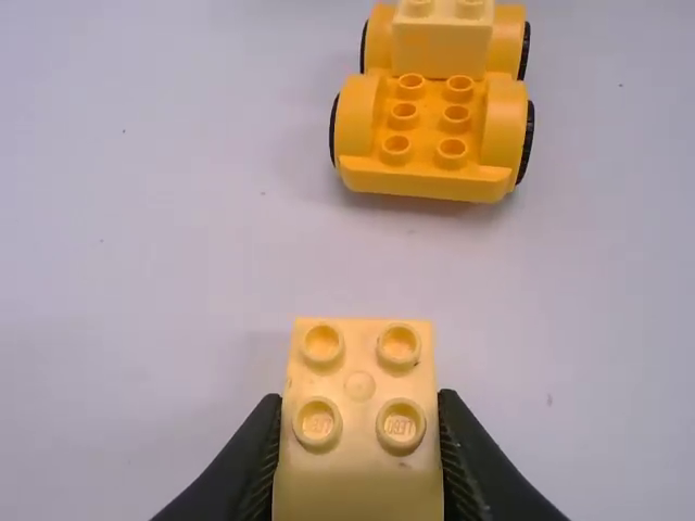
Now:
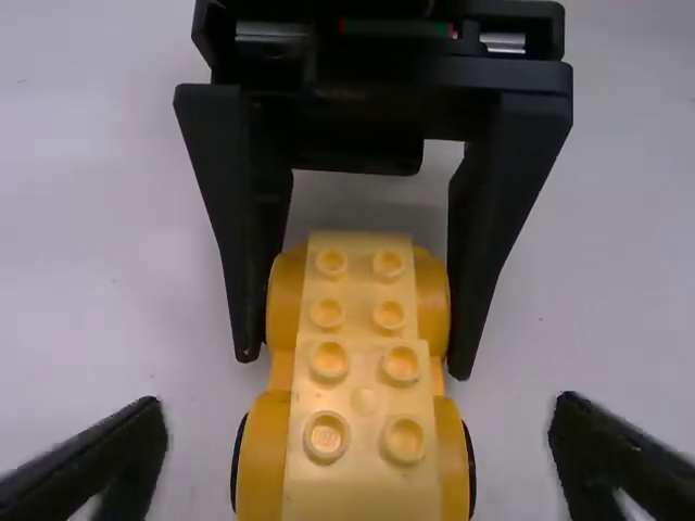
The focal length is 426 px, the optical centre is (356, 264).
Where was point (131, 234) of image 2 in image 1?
[262, 38]
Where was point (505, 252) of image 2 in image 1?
moved
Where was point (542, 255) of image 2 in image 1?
[628, 51]
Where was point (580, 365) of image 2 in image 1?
[658, 120]
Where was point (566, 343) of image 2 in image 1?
[645, 106]
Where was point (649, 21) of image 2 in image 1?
out of view
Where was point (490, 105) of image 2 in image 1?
out of view
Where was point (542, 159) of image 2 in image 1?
moved
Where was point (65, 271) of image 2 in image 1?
[212, 58]
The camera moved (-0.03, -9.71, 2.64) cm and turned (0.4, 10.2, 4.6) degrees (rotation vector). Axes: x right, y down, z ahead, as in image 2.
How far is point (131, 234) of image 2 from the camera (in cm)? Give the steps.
Match in image 1: (262, 38)
Lens distortion: small
With the camera's turn undone = (262, 38) rotated by (-0.4, -10.2, -4.6) degrees = (160, 40)
Parallax in y = 40 - 234 = -194 px
Pixels from centre = 40 - 264 = -224 px
Depth = (focal length × move down - pixels from centre × move ahead) / parallax = (426 × (-9.71) - (-224) × 2.64) / (-194) = (-4136.46 - (-591.36)) / (-194) = -3545.1 / (-194) = 18.3 cm
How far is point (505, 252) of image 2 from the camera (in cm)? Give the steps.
Match in image 1: it moved, so can't triangulate
Depth ≈ 11.5 cm
